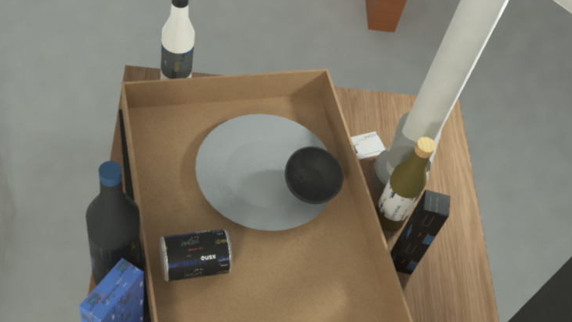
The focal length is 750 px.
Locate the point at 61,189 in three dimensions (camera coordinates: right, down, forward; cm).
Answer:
(-61.0, 7.7, 203.8)

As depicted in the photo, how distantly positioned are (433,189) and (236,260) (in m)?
0.420

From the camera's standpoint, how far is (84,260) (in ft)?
6.325

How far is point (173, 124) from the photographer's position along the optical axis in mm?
1430

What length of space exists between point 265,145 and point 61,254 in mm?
780

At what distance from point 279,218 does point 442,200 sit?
30.6cm

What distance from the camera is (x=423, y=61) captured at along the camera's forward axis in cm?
254.4

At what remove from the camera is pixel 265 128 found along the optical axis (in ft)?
4.741

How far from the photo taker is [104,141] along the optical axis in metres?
2.149

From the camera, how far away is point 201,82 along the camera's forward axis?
1421mm

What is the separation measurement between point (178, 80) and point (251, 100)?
16.5 cm

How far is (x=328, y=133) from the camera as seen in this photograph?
147.7 centimetres

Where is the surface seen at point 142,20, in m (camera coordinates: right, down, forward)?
(-0.467, -0.458, 2.447)

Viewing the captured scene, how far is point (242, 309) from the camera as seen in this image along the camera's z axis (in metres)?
1.234

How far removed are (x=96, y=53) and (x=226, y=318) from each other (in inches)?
53.37

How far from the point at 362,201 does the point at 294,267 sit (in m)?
0.175

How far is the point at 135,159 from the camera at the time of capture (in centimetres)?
137.2

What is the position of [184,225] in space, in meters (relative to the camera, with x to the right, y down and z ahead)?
(-0.177, 0.112, 1.308)
